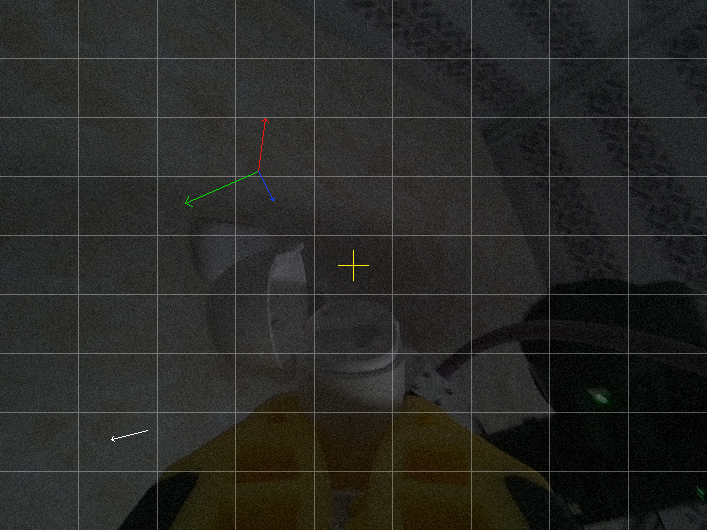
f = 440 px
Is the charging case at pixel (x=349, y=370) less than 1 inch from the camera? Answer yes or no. no
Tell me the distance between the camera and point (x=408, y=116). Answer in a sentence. It's 25.2 inches away.
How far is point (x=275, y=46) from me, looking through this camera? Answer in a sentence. It's 18.3 inches away.
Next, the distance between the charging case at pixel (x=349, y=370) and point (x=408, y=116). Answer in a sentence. I'd say 24.4 inches.
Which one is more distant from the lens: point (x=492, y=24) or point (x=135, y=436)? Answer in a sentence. Point (x=492, y=24) lies farther out.
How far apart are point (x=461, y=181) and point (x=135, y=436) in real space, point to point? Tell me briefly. Somewhere around 23.0 inches.
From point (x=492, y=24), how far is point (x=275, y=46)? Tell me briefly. Estimated: 14.7 inches.
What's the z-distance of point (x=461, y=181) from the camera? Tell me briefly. 26.7 inches from the camera.
